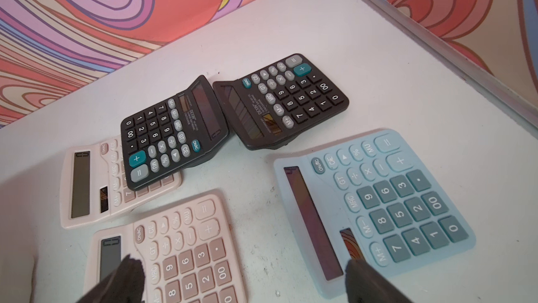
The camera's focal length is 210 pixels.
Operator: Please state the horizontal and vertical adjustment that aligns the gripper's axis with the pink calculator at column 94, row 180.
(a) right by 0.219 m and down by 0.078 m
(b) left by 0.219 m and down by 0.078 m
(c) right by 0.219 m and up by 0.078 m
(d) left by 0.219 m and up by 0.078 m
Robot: b
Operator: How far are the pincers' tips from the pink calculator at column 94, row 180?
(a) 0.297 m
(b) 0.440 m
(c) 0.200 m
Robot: a
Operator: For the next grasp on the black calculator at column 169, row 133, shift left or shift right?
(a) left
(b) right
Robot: a
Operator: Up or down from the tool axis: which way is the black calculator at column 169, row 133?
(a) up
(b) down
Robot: b
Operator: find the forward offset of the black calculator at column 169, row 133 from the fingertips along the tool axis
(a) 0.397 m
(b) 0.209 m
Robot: b
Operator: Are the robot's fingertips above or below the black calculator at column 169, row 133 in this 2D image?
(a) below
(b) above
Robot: a
